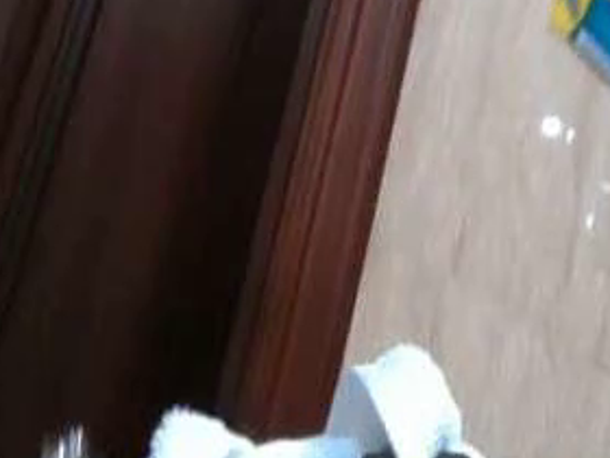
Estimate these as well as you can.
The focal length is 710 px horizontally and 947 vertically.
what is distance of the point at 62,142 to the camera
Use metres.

0.495

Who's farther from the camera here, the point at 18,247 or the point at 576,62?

point at 576,62

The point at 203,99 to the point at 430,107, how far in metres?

0.172

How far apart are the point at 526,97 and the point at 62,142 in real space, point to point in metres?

0.371

